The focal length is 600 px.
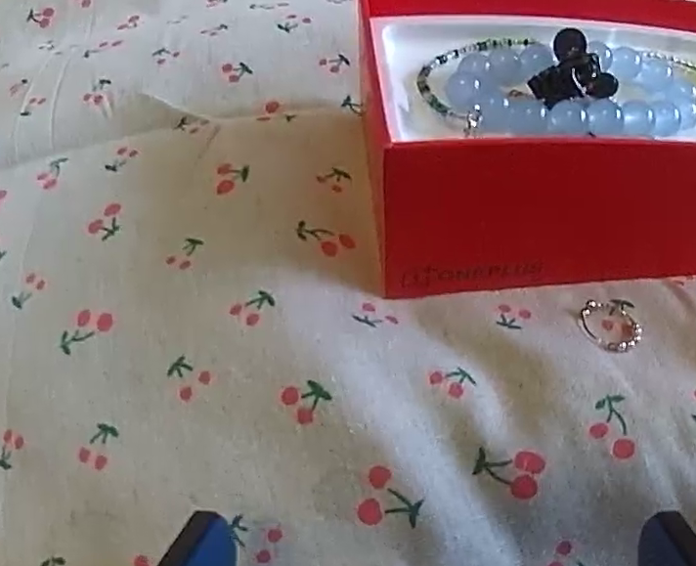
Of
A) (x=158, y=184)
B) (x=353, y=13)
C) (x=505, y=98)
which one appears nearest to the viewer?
(x=505, y=98)

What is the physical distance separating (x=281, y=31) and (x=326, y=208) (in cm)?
10.1

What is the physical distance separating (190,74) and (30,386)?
0.134m

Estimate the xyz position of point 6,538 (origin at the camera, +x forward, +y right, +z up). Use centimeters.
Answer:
(13.5, -9.7, -6.5)

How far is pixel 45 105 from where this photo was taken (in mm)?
226

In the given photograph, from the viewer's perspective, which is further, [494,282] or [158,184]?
[158,184]

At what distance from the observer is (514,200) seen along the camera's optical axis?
146 millimetres

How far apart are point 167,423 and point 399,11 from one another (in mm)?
150

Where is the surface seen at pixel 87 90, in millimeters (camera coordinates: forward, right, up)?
(226, -109, 82)

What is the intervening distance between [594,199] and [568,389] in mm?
51

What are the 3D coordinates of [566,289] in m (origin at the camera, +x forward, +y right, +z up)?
(0.171, 0.065, -0.001)

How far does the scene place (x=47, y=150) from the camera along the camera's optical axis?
220mm

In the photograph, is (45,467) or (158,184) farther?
(158,184)

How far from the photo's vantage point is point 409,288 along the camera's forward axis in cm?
17.0

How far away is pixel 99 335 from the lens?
16.6 cm

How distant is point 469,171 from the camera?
13.8cm

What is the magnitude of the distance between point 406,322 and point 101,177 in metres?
0.126

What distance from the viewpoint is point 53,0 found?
0.286m

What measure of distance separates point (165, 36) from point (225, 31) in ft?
0.091

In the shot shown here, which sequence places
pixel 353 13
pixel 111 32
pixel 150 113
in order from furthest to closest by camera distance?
pixel 111 32 > pixel 353 13 > pixel 150 113

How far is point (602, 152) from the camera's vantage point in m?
0.133

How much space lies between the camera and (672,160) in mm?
135

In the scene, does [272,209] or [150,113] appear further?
[150,113]
